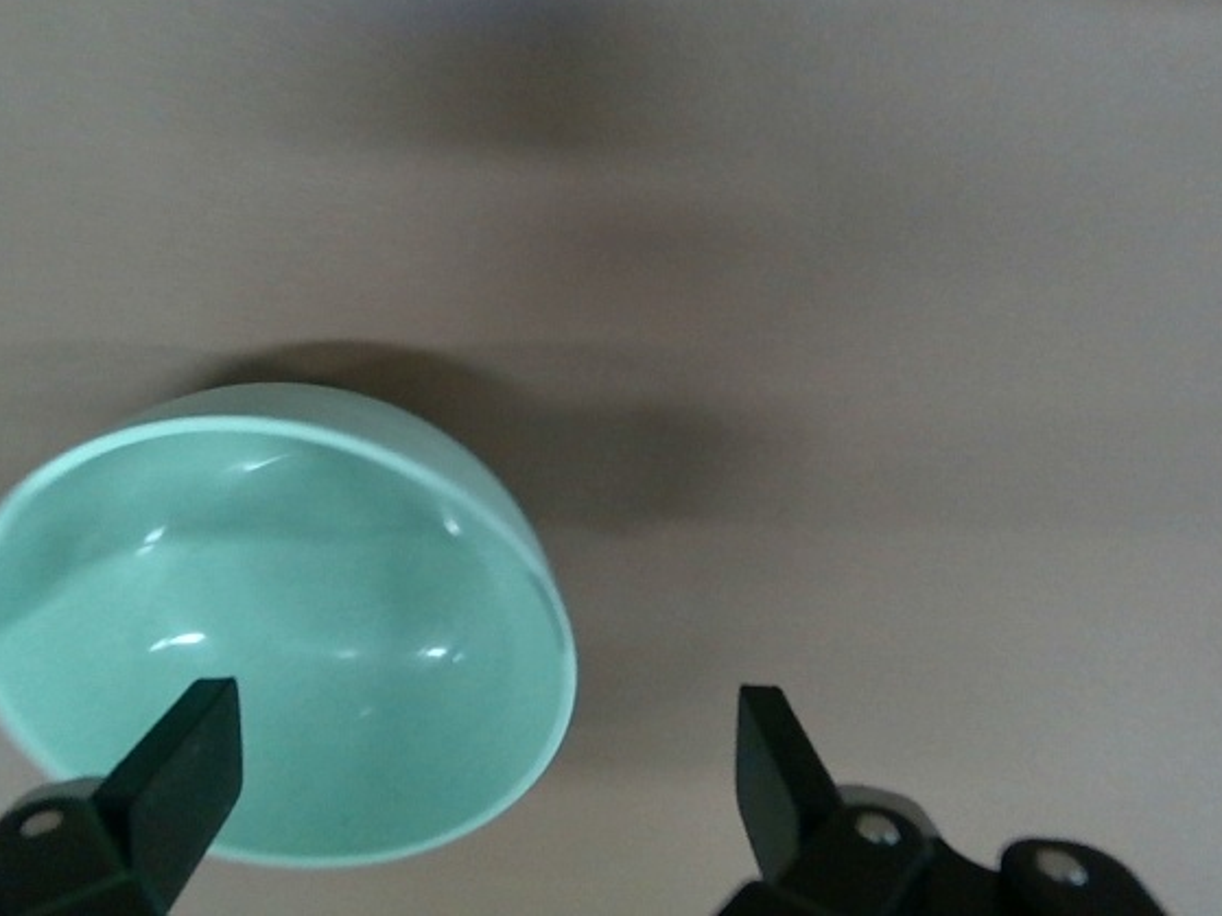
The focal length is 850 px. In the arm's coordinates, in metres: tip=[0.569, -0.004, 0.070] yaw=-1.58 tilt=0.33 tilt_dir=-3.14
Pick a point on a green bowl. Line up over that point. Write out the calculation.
Green bowl: at (265, 619)
Going straight down, the gripper lands at: (505, 534)
Offset right in the picture ≈ -0.068 m
Offset up in the picture ≈ -0.032 m
Picture right, in the arm's axes = (cos(yaw), sin(yaw)) = (cos(-1.58), sin(-1.58)) = (-0.009, -1.000)
Picture up, in the arm's axes = (-sin(yaw), cos(yaw)) = (1.000, -0.009)
Move = offset right × picture right + offset up × picture up = -0.068 × (-0.009, -1.000) + (-0.032) × (1.000, -0.009) = (-0.031, 0.068) m
Target = tip + move = (0.569, -0.004) + (-0.031, 0.068) = (0.538, 0.064) m
Length of the move = √((-0.031)² + 0.068²) = 0.075 m
Lined up to begin with (within 0.02 m)? 0.075 ≥ 0.02, so no
